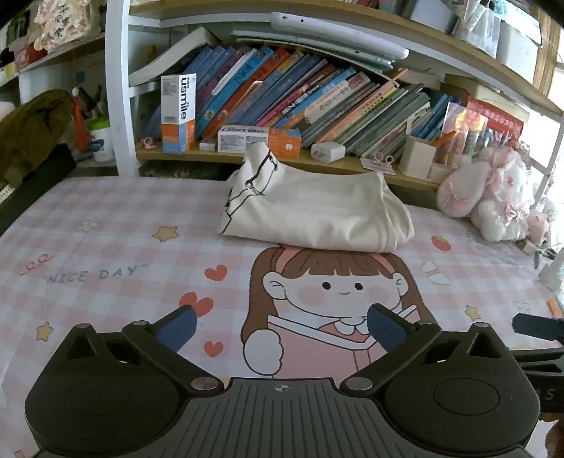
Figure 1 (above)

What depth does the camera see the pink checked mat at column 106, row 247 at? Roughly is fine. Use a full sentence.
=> The range from the camera to the pink checked mat at column 106, row 247 is 285 millimetres.
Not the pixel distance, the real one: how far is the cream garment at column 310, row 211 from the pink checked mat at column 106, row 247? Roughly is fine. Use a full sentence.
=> As the crow flies, the cream garment at column 310, row 211 to the pink checked mat at column 106, row 247 is 266 millimetres.
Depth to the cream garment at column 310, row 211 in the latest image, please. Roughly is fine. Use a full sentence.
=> The distance from the camera to the cream garment at column 310, row 211 in the latest image is 315 millimetres.
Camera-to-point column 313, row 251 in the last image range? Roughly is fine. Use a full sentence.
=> Along the camera's viewing axis, point column 313, row 251 in the last image is 320 millimetres out.
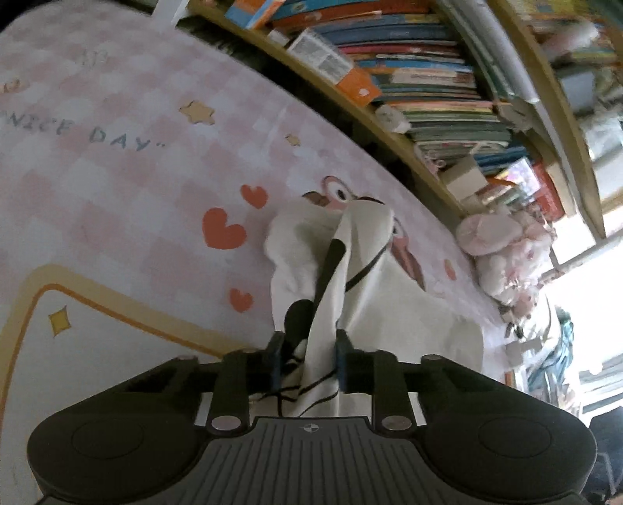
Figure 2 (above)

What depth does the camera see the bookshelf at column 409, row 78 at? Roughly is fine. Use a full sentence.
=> The bookshelf at column 409, row 78 sits 382 millimetres from the camera.
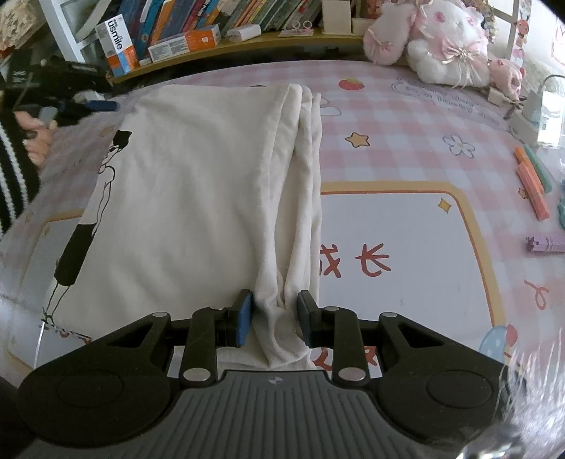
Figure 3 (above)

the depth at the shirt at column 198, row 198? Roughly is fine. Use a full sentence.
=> The z-distance from the camera to the shirt at column 198, row 198 is 187 millimetres.
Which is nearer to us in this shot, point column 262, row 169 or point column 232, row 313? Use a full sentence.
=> In this photo, of point column 262, row 169 and point column 232, row 313, the one closer to the camera is point column 232, row 313.
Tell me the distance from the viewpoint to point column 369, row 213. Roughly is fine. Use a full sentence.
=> From the viewpoint of this photo, point column 369, row 213 is 204 millimetres away.
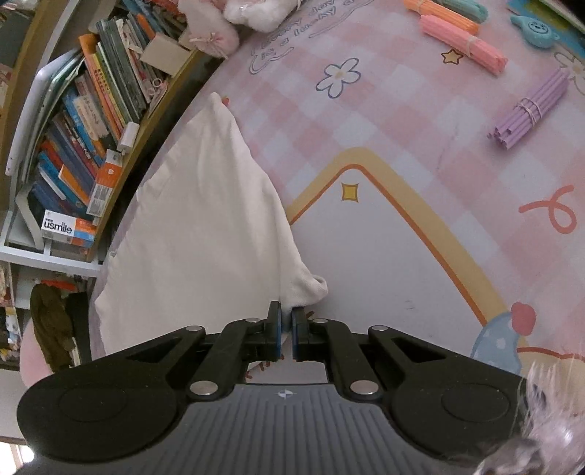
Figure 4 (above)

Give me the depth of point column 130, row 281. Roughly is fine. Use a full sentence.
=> Point column 130, row 281 has a depth from the camera of 347 millimetres.
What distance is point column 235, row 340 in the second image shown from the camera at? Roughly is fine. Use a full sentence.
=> The z-distance from the camera to point column 235, row 340 in the second image shown is 167 millimetres.
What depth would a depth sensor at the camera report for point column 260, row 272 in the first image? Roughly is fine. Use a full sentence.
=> From where the picture was taken, point column 260, row 272 in the first image is about 284 millimetres away.
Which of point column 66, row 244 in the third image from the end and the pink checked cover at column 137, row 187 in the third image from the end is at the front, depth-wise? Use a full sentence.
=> From the camera's viewpoint, the closer of point column 66, row 244 in the third image from the end and the pink checked cover at column 137, row 187 in the third image from the end is point column 66, row 244 in the third image from the end.
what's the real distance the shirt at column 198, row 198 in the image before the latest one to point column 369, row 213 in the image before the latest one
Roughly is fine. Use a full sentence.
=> The shirt at column 198, row 198 in the image before the latest one and point column 369, row 213 in the image before the latest one are 134 millimetres apart.
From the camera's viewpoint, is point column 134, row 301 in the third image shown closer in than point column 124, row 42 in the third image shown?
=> Yes
